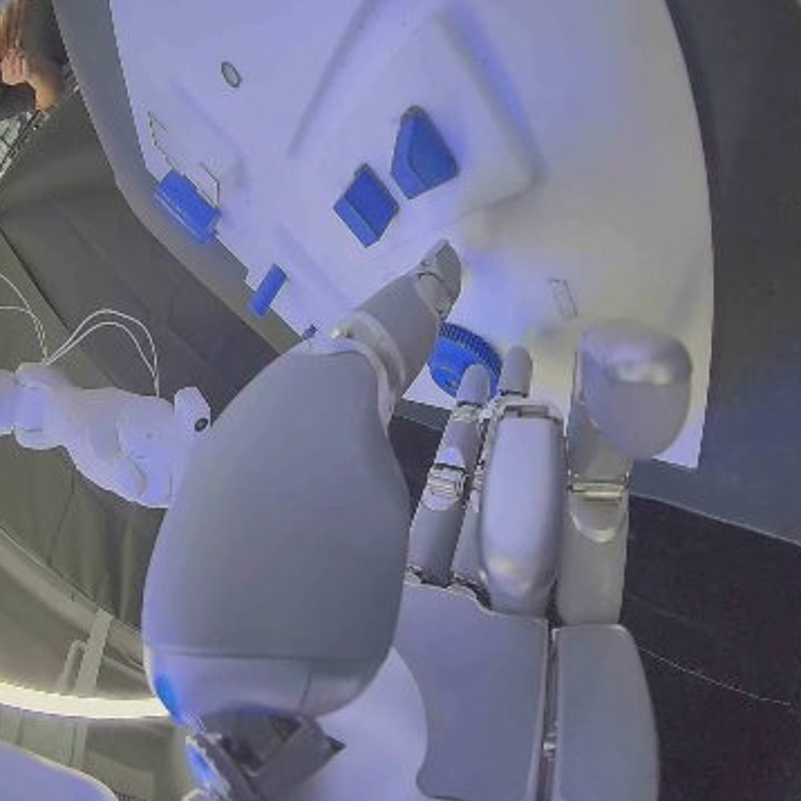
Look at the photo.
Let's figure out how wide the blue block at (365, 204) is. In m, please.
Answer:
Roughly 0.020 m.
